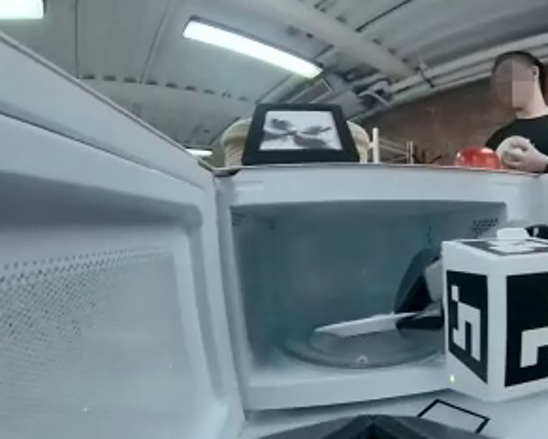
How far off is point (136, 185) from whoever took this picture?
15.7 centimetres
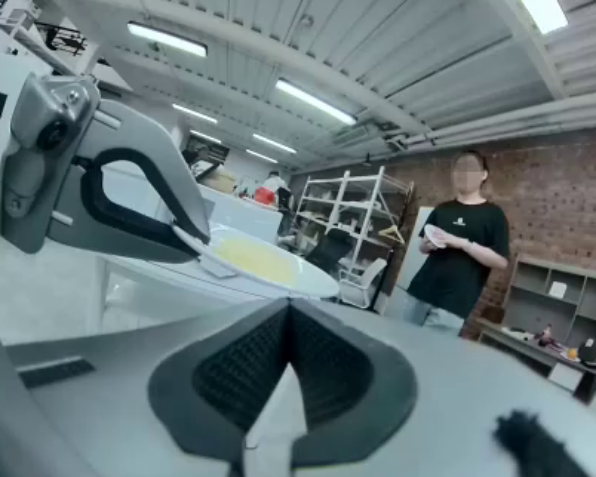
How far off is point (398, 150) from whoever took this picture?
324.2 centimetres
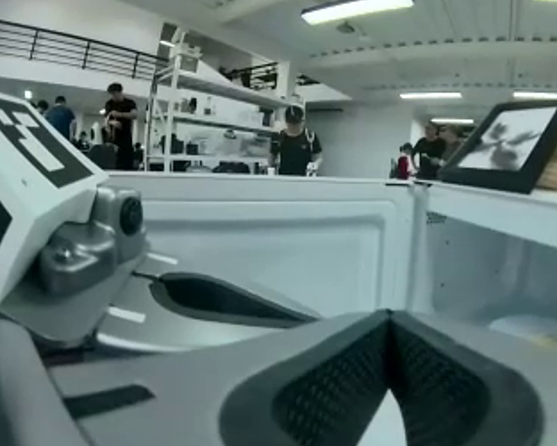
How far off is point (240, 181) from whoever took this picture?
25.4 centimetres
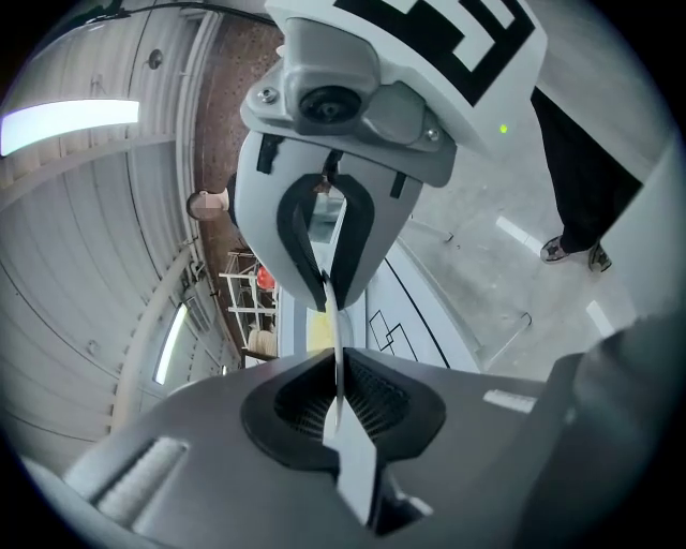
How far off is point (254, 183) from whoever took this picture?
7.8 centimetres
